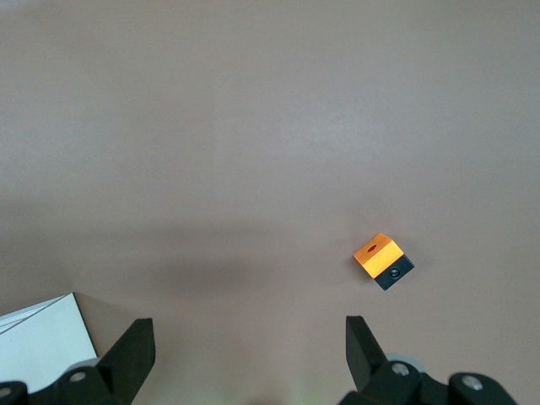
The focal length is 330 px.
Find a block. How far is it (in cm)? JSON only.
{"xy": [381, 257], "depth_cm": 58.1}
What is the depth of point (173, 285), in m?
0.675
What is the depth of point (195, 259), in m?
0.668
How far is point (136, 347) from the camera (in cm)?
13.0
